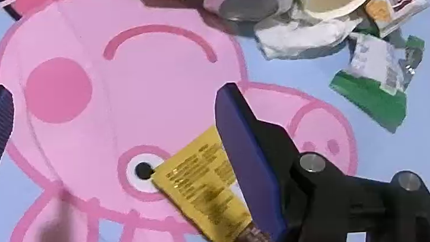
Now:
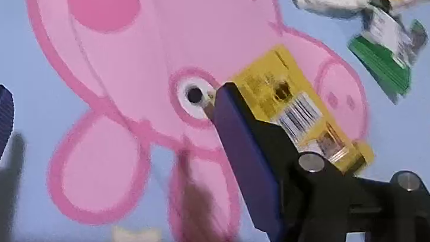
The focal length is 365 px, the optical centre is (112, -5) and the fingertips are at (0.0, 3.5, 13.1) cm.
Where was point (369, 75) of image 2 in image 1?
[358, 110]
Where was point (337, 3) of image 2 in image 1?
[310, 44]
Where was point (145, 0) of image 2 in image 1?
[96, 86]
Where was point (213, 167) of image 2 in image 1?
[162, 236]
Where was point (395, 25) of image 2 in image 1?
[385, 47]
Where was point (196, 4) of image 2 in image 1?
[149, 80]
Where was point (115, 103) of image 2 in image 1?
[67, 185]
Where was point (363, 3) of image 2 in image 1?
[344, 34]
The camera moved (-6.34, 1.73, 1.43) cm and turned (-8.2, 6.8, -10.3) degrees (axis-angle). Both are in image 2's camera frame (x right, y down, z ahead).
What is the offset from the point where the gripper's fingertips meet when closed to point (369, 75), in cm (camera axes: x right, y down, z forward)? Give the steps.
Same point in image 1: (358, 110)
Lens distortion: too large to triangulate
Depth ≈ 22.8 cm
Right of the camera ≈ 20.1 cm
Down from the camera ≈ 6.3 cm
Offset = (right, down, depth) - fingertips = (20.1, 6.3, 22.8) - (0.0, 3.5, 13.1) = (20.1, 2.8, 9.7) cm
Between the fingers? no
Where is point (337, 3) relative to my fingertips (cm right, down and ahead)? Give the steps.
Same point in image 1: (310, 44)
Lens distortion: too large to triangulate
Depth ≈ 24.6 cm
Right of the camera ≈ 17.6 cm
Down from the camera ≈ 0.6 cm
Offset = (right, down, depth) - fingertips = (17.6, 0.6, 24.6) - (0.0, 3.5, 13.1) = (17.6, -2.9, 11.5) cm
Between the fingers? no
